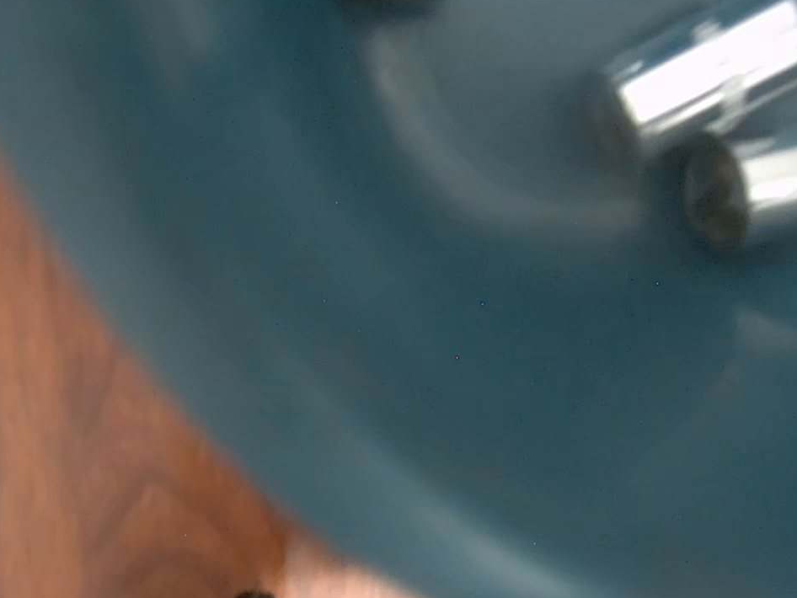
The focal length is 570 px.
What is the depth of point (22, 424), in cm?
9.2
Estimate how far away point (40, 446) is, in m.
0.094
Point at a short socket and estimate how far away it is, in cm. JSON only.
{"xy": [772, 189], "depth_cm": 7.7}
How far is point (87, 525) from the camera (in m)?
0.098
